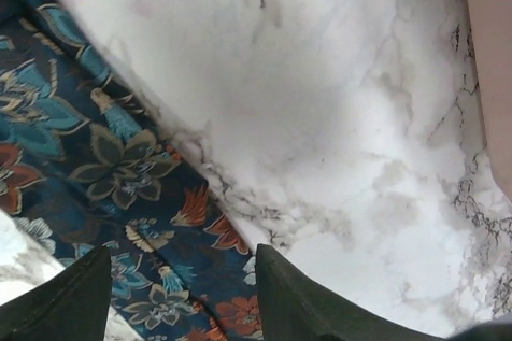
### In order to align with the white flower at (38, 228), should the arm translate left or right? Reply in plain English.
Relative to the end effector, the white flower at (38, 228) falls on the left.

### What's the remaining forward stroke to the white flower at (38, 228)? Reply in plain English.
Ignoring sideways offset, the white flower at (38, 228) is ahead of the fingertips along the tool axis by 0.016 m.

